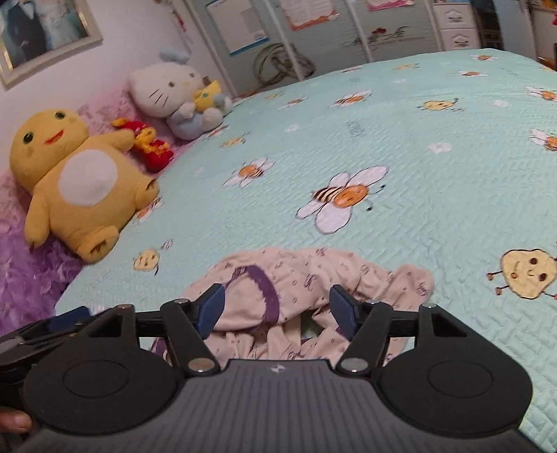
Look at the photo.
The spot at 344,58 has a depth from the camera of 75.7 in.
The camera sees the spot at 261,298 at a depth of 11.8 in.
The camera is separated from the spot at 120,216 by 30.1 in.
From the lens, the spot at 436,127 is about 20.3 in away.
The estimated distance from the spot at 120,216 to the spot at 134,54 is 52.6 in.
The distance of the spot at 282,282 from the spot at 436,127 is about 20.9 in.
